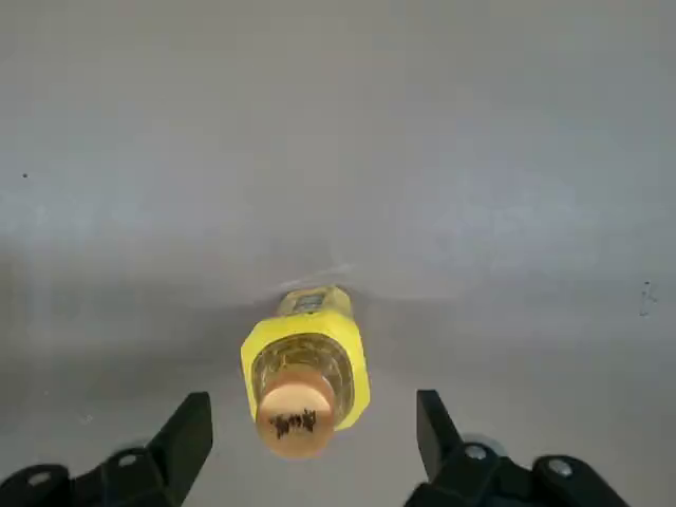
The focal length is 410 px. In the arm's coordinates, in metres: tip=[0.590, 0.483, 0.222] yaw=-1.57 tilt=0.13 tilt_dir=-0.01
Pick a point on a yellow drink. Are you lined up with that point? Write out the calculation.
Yellow drink: at (304, 364)
Going straight down, the gripper lands at: (316, 398)
Offset right in the image ≈ -0.005 m
Offset up in the image ≈ 0.013 m
Image right, in the arm's axes = (cos(yaw), sin(yaw)) = (cos(-1.57), sin(-1.57)) = (0.001, -1.000)
Image up, in the arm's axes = (-sin(yaw), cos(yaw)) = (1.000, 0.001)
Move = offset right × image right + offset up × image up = -0.005 × (0.001, -1.000) + 0.013 × (1.000, 0.001) = (0.013, 0.005) m
Target = tip + move = (0.590, 0.483) + (0.013, 0.005) = (0.603, 0.488) m
Length of the move = √(0.013² + 0.005²) = 0.014 m
Lined up (within 0.02 m)? 0.014 < 0.02, so yes
